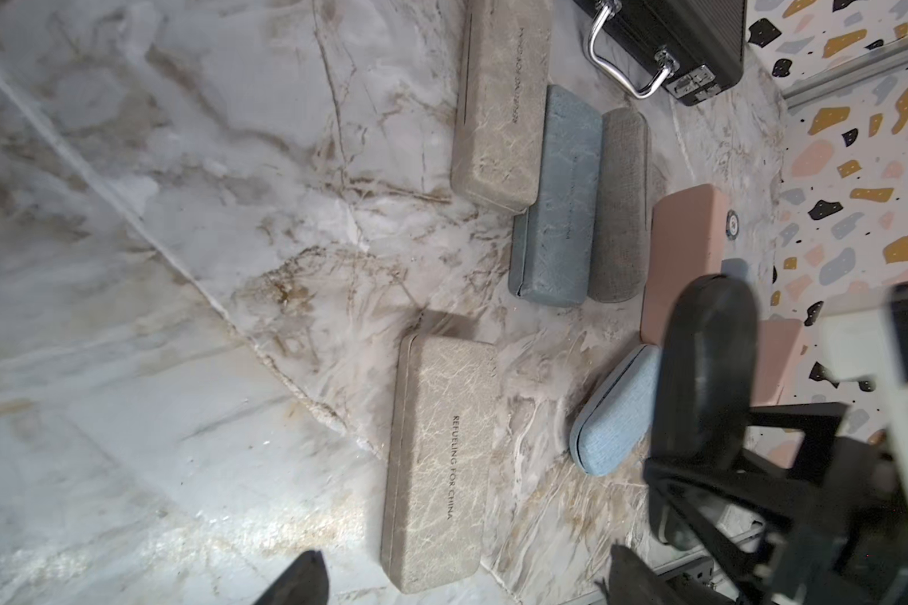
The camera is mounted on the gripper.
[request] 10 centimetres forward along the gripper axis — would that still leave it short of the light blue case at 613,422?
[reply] yes
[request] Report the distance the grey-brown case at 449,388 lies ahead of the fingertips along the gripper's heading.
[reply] 15.7 centimetres
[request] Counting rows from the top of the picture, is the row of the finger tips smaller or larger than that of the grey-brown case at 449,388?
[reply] larger
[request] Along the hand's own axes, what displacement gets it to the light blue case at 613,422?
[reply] right by 13.7 centimetres, then down by 13.3 centimetres, then forward by 23.0 centimetres
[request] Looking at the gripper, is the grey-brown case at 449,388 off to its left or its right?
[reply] left
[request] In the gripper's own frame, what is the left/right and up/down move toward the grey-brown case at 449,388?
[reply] left by 1.2 centimetres, then down by 5.1 centimetres
